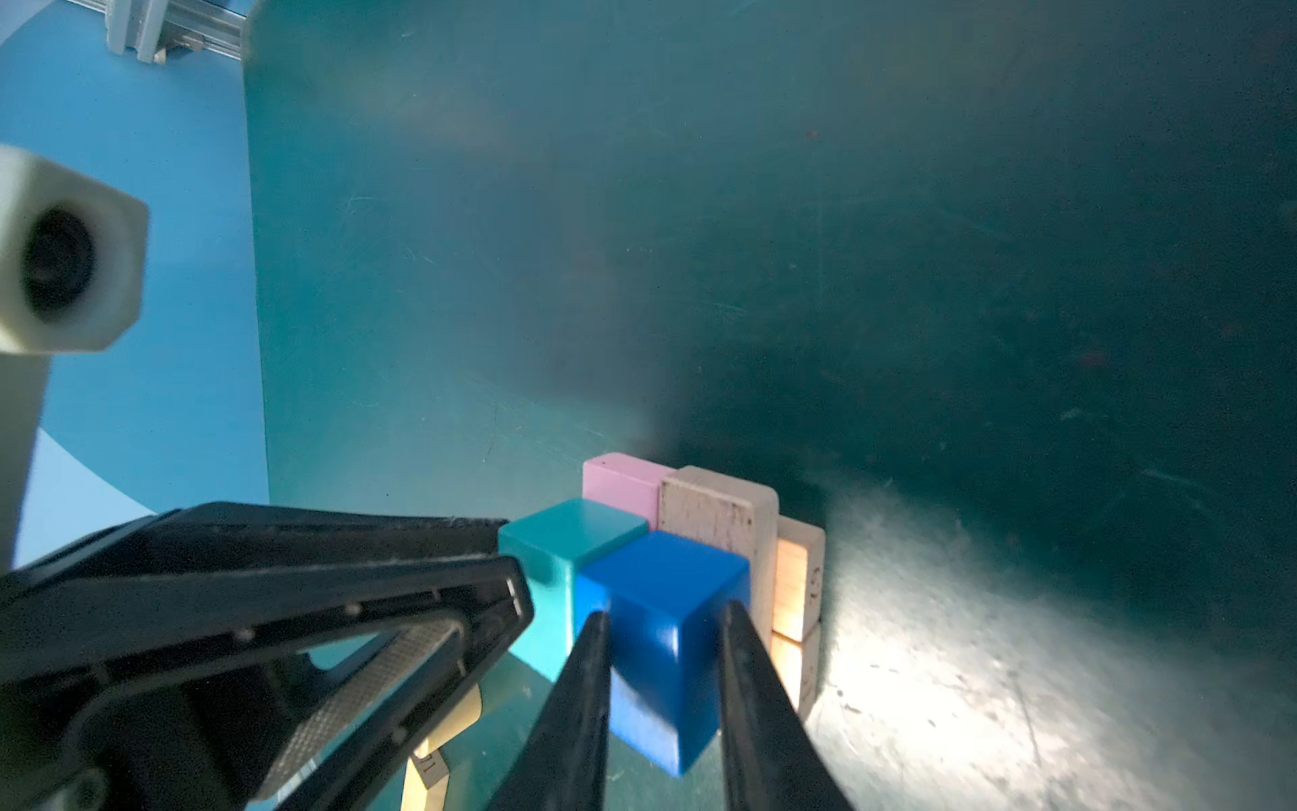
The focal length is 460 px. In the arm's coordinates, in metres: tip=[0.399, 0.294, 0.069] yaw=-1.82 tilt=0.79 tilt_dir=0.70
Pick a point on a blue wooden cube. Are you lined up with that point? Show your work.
Blue wooden cube: at (664, 584)
Going straight down, the gripper lands at: (647, 633)
Offset right in the image ≈ 0.001 m
Offset up in the image ≈ 0.008 m
Image right, in the arm's axes = (cos(yaw), sin(yaw)) = (cos(-1.82), sin(-1.82)) = (-0.247, -0.969)
Image up, in the arm's axes = (-sin(yaw), cos(yaw)) = (0.969, -0.247)
Move = offset right × image right + offset up × image up = 0.001 × (-0.247, -0.969) + 0.008 × (0.969, -0.247) = (0.008, -0.003) m
New position = tip + move = (0.399, 0.294) + (0.008, -0.003) = (0.407, 0.291) m
Distance to move = √(0.008² + (-0.003)²) = 0.009 m
Lined up (within 0.02 m)? 0.009 < 0.02, so yes
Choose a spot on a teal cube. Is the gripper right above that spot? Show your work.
Teal cube: at (561, 538)
Going straight down, the gripper lands at: (647, 633)
Offset right in the image ≈ -0.030 m
Offset up in the image ≈ 0.011 m
Image right, in the arm's axes = (cos(yaw), sin(yaw)) = (cos(-1.82), sin(-1.82)) = (-0.247, -0.969)
Image up, in the arm's axes = (-sin(yaw), cos(yaw)) = (0.969, -0.247)
Move = offset right × image right + offset up × image up = -0.030 × (-0.247, -0.969) + 0.011 × (0.969, -0.247) = (0.018, 0.026) m
New position = tip + move = (0.399, 0.294) + (0.018, 0.026) = (0.417, 0.320) m
Distance to move = √(0.018² + 0.026²) = 0.032 m
Lined up (within 0.02 m)? 0.032 ≥ 0.02, so no
